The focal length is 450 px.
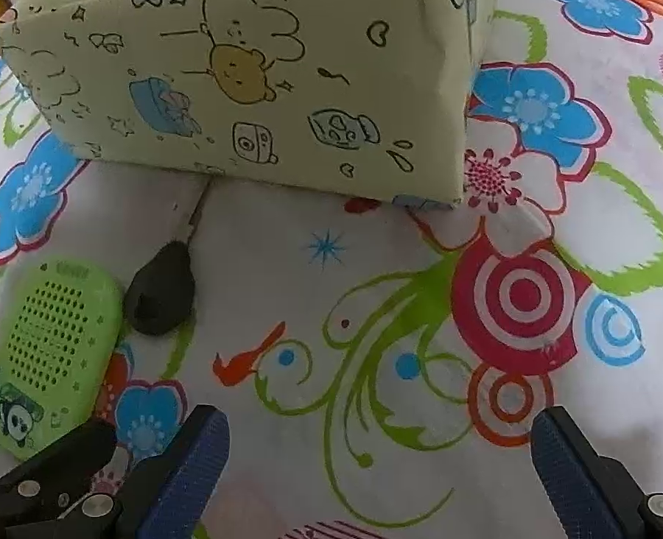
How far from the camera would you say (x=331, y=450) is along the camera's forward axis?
139 mm

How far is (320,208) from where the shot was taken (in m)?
0.18

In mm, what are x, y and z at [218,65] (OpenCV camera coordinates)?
(-36, -63, 127)

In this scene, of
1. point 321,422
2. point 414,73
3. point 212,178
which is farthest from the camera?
point 212,178

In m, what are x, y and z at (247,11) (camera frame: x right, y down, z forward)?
(-0.024, -0.069, 0.106)

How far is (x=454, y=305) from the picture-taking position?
0.506ft

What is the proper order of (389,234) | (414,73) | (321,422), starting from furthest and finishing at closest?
(389,234), (321,422), (414,73)

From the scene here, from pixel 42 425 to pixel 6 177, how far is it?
17.7 cm

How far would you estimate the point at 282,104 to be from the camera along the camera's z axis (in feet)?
0.45

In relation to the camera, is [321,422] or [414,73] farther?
[321,422]

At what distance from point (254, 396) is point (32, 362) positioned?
104 millimetres

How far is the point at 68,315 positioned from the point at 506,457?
0.582 ft

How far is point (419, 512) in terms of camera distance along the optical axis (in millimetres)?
125

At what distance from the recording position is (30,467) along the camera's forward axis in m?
0.10

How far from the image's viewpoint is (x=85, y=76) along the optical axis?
147mm

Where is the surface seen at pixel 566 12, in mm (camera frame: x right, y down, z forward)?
(144, -167, 227)

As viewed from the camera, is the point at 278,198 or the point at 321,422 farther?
the point at 278,198

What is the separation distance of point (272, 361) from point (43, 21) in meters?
0.15

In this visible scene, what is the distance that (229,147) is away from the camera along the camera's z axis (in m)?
0.17

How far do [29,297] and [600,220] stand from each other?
0.25 metres

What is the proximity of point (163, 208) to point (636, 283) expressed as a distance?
0.661 feet

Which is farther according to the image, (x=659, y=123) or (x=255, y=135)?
(x=659, y=123)

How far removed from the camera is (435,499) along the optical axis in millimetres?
126
